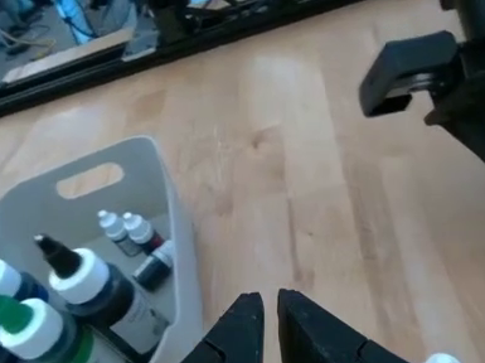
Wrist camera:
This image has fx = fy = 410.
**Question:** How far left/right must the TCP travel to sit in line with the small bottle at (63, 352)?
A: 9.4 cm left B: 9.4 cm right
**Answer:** A

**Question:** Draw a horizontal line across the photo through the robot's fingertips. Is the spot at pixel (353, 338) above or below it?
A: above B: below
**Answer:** B

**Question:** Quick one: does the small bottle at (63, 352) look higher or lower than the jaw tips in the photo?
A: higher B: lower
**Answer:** B

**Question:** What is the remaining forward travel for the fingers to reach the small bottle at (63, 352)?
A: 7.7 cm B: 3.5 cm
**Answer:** A

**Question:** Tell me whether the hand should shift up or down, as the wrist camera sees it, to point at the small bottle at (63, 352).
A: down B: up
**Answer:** A

